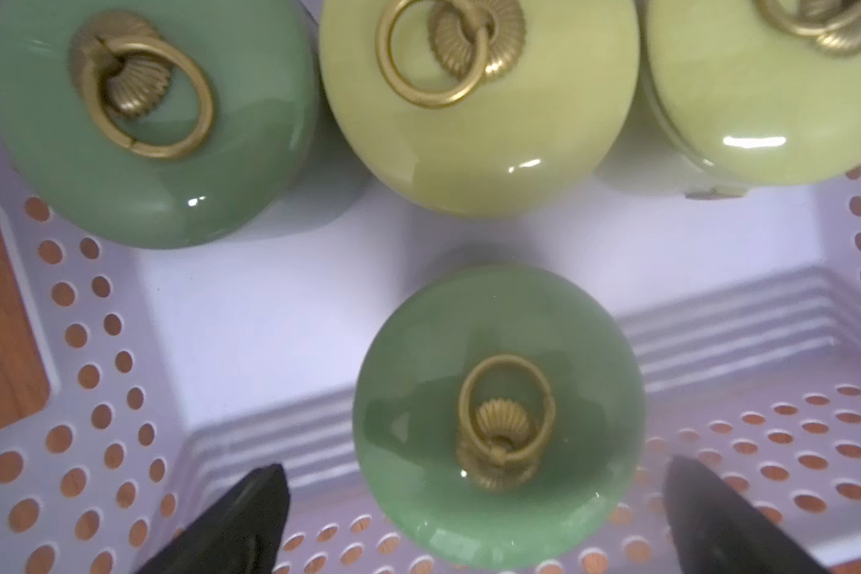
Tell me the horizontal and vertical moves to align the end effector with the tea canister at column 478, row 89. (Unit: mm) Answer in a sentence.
The horizontal and vertical correction to target the tea canister at column 478, row 89 is 0 mm to the left and 74 mm up.
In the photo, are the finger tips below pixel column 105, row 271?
Yes.
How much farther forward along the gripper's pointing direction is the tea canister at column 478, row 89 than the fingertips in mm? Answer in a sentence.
The fingertips would come level with the tea canister at column 478, row 89 after a forward move of 41 mm.
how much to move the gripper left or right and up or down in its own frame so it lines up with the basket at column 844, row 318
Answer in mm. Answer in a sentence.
To center the basket at column 844, row 318 on the tool axis, the gripper moves 170 mm to the right and 27 mm down.
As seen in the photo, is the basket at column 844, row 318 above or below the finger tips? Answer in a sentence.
The basket at column 844, row 318 appears above the finger tips in the photo.
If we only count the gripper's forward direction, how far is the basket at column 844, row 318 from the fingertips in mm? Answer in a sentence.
The gripper's remaining advance to be level with the basket at column 844, row 318 is 93 mm.
